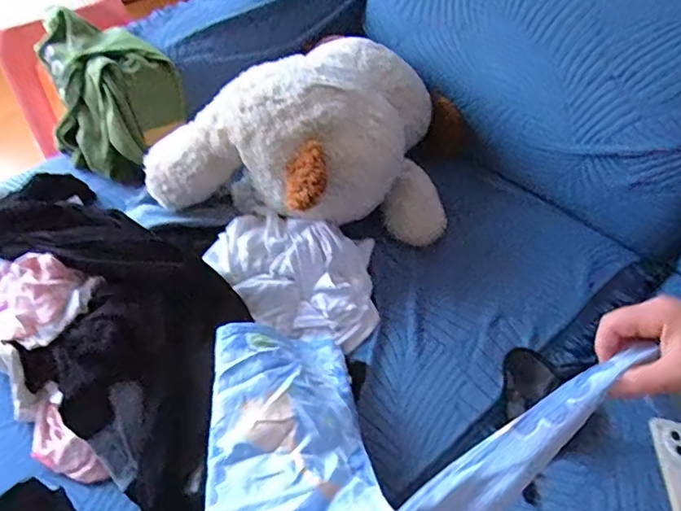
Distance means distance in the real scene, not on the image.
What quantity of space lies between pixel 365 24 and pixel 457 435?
0.931 meters

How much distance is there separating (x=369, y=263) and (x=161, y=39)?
2.112ft

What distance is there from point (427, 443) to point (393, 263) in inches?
12.83

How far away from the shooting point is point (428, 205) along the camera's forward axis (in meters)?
1.000

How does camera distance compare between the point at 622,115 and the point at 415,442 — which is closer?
the point at 415,442

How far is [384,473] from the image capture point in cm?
69.7

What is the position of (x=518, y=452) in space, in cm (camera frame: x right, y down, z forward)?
(13.6, 15.1, 40.5)

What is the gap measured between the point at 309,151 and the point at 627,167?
55.8cm

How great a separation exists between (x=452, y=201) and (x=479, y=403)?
42.1 cm

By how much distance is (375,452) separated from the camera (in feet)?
2.333

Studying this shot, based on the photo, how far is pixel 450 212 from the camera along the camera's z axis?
101.7cm

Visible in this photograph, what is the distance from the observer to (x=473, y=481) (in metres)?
0.398

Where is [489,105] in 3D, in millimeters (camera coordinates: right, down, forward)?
(296, -299, 1052)

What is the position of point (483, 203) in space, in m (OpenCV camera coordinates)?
(0.283, -0.104, 1.046)

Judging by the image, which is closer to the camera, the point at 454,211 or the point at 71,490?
the point at 71,490

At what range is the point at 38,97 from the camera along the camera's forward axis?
3.783 feet

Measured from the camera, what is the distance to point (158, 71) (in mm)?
1004

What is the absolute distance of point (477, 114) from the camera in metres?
1.072

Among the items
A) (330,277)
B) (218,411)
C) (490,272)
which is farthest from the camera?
(490,272)

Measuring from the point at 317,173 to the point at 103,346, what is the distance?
385 mm

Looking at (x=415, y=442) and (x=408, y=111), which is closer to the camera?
(x=415, y=442)

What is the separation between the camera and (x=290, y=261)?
2.742 feet

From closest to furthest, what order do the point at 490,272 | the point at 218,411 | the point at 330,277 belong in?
the point at 218,411 → the point at 330,277 → the point at 490,272
